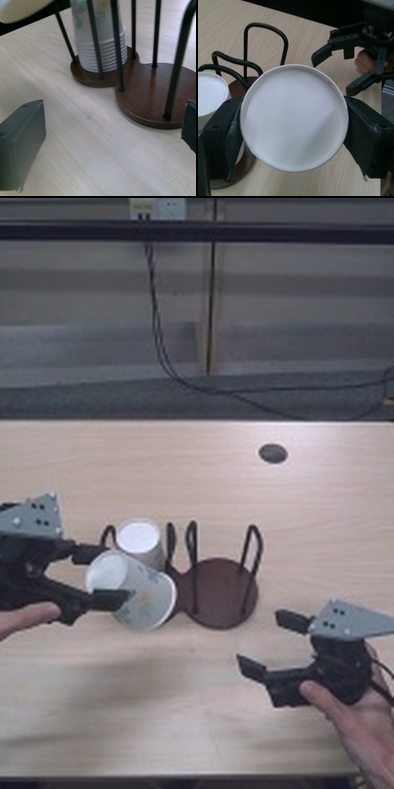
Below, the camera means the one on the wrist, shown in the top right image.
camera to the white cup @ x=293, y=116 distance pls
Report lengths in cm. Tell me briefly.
The range from the camera to the white cup @ x=293, y=116 is 8.6 centimeters.
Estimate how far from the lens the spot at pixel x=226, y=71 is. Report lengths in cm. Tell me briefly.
The spot at pixel x=226, y=71 appears at a camera distance of 17.8 centimeters.
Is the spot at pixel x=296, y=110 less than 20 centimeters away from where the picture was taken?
yes
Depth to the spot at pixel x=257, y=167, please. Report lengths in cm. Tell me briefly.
The distance between the lens and the spot at pixel x=257, y=167 is 24.7 centimeters.
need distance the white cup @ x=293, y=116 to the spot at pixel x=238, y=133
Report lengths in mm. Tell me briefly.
The distance separating the white cup @ x=293, y=116 and the spot at pixel x=238, y=133 is roughly 28 millimeters.
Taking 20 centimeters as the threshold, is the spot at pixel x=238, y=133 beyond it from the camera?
no
